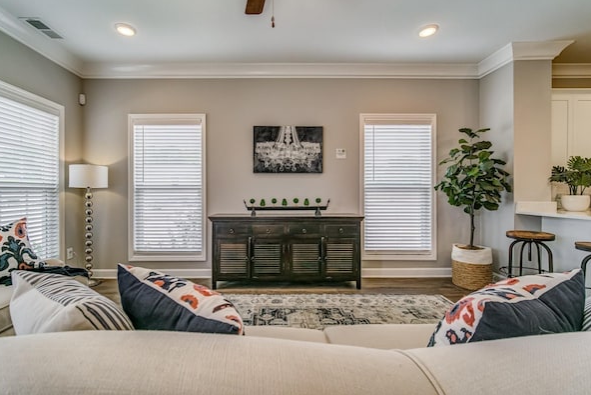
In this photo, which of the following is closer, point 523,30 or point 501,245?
point 523,30

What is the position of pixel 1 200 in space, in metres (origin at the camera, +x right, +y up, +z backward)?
(-2.75, -0.03, -2.60)

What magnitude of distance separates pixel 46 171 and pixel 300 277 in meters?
3.13

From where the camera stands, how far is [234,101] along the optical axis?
374cm

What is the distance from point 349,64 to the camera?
3.69 metres

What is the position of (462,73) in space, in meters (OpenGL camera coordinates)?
(2.21, 1.65, -3.77)

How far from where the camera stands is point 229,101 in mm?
3732

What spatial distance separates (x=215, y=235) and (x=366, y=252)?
199 cm

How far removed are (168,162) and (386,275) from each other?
10.7ft

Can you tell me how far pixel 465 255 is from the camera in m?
3.42

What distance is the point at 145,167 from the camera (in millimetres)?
3699

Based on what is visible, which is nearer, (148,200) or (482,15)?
(482,15)

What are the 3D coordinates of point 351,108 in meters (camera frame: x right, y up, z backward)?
(0.75, 1.20, -3.80)

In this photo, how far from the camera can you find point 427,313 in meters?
2.70

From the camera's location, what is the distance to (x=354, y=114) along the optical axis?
3802 millimetres

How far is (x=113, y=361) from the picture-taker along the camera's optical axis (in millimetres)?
536

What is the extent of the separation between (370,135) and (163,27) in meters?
2.69

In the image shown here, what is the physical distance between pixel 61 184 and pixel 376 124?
402 centimetres

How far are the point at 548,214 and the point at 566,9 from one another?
1.92 meters

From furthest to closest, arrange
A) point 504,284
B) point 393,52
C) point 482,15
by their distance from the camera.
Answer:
1. point 393,52
2. point 482,15
3. point 504,284

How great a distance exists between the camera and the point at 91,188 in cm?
348

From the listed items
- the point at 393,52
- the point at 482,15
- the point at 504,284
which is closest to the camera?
the point at 504,284

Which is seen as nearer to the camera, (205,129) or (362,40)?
(362,40)
